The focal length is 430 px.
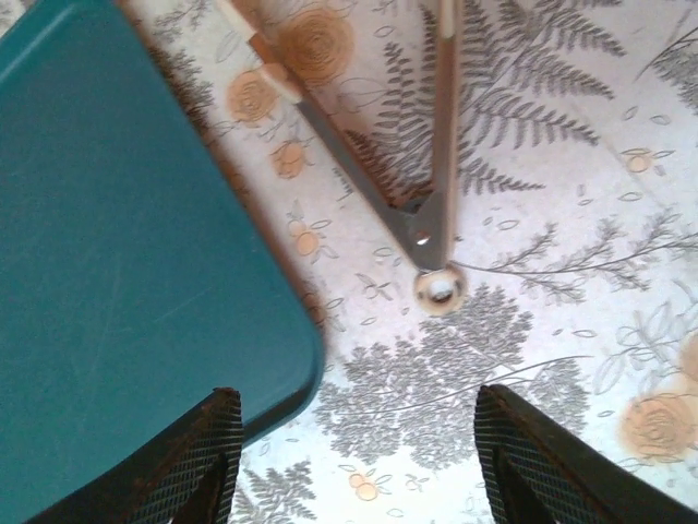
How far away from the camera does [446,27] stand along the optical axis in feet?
0.578

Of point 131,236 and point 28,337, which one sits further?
point 28,337

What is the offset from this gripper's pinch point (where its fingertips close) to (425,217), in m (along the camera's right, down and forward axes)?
(0.031, -0.053, 0.090)

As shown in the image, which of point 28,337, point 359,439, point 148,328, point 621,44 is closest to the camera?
point 621,44

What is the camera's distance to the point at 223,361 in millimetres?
231

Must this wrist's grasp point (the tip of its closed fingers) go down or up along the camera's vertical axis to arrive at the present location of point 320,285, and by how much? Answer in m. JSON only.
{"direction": "up", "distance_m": 0.022}

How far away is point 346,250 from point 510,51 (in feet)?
0.388

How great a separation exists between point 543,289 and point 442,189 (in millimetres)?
66

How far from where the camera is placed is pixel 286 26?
0.703 feet

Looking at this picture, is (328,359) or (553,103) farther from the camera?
(328,359)

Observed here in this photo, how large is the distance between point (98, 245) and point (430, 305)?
0.192 metres

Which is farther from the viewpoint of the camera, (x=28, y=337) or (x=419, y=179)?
(x=28, y=337)

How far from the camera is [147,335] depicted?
0.793ft

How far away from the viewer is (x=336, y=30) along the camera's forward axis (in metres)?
0.208

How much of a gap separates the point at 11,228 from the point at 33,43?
111 mm

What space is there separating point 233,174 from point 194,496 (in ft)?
0.578

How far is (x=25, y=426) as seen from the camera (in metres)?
0.270

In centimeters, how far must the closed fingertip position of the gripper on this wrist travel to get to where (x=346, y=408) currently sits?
13.1

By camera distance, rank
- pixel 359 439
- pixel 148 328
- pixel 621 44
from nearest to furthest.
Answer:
pixel 621 44 < pixel 359 439 < pixel 148 328

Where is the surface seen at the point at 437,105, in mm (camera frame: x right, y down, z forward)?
(38, -70, 184)

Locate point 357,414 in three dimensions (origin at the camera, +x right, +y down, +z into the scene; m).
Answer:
(0.003, 0.076, 0.219)

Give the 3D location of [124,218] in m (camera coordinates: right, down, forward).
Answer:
(-0.128, -0.027, 0.240)

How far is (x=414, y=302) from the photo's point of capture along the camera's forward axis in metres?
0.208

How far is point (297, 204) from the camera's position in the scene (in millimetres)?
219

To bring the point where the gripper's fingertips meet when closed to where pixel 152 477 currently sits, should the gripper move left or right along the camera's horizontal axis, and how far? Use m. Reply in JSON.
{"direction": "left", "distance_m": 0.032}

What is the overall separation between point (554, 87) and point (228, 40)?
0.538 ft

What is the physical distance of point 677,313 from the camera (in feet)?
0.591
